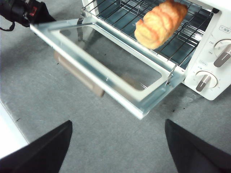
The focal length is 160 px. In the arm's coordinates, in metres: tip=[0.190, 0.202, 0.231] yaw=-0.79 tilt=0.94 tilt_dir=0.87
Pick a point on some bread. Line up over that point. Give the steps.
Bread: pixel (160, 23)
Going straight down, the gripper lands at: (130, 163)
Error right in the image ≈ 0.066 m
Error up in the image ≈ 0.207 m
Image right, in the arm's axes = (cos(yaw), sin(yaw)) = (cos(-0.79), sin(-0.79)) = (0.704, -0.710)
Image up, in the arm's axes = (-sin(yaw), cos(yaw)) = (0.710, 0.704)
Move = error right * image right + error up * image up = 0.066 * (0.704, -0.710) + 0.207 * (0.710, 0.704) = (0.193, 0.099) m
Target = tip + move = (0.190, 0.202) + (0.193, 0.099) = (0.383, 0.301) m
Distance to move = sqrt(0.193^2 + 0.099^2) = 0.217 m
Lined up before the move (within 0.02 m)? 0.217 >= 0.02, so no
